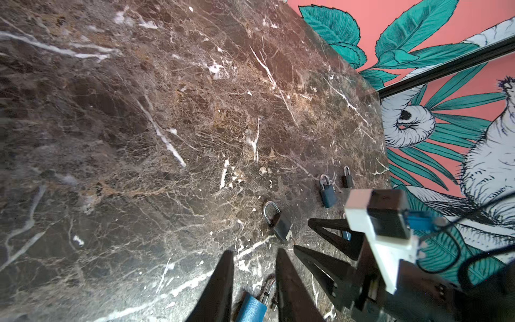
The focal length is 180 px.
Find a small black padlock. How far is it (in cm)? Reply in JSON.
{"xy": [279, 223], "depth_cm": 28.2}
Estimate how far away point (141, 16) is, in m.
0.215
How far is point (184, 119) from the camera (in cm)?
22.8
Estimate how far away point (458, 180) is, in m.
0.574
